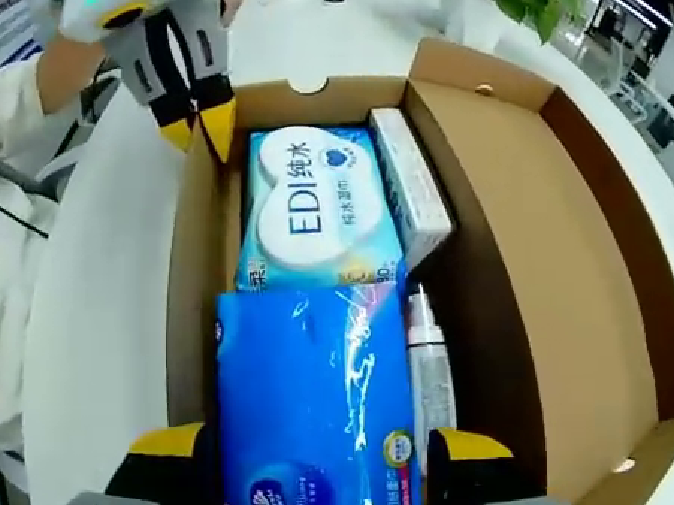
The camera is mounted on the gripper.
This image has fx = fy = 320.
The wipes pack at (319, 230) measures 3.2 inches across.
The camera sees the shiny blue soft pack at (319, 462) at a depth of 4.9 inches.
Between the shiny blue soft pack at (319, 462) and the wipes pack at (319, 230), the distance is 4.6 inches.
